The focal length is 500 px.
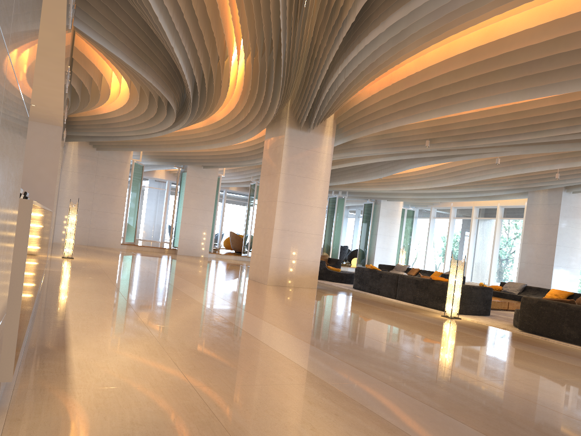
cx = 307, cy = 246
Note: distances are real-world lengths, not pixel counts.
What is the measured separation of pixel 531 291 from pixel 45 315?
12.5 metres

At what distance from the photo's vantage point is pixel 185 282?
9.64m

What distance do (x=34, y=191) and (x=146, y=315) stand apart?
16.4 feet

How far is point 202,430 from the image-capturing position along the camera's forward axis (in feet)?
8.32

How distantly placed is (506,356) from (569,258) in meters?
11.4

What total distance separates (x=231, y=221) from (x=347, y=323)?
22.5m

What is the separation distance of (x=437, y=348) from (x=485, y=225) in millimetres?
16917

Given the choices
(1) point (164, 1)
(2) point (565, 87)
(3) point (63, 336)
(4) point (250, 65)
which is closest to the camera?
(3) point (63, 336)

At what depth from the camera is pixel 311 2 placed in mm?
7154

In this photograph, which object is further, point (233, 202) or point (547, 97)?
point (233, 202)

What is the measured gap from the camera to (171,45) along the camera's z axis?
7.32m

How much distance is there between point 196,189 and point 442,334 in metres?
14.9

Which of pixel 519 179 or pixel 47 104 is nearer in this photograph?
pixel 47 104

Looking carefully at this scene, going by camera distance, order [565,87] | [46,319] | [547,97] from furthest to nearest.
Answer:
[547,97] → [565,87] → [46,319]

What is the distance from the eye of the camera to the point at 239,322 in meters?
5.89

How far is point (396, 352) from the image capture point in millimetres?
5172

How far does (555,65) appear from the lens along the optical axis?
21.7 feet

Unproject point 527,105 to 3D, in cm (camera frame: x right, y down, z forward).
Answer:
(389, -251, 893)

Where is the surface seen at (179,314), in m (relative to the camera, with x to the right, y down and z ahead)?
(-1.51, 0.79, 5.89)

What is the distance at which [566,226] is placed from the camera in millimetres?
15387

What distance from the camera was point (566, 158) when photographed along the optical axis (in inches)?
458

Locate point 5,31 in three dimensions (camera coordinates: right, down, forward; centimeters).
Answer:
(-56, -40, 93)

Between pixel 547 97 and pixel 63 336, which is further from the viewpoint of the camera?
pixel 547 97
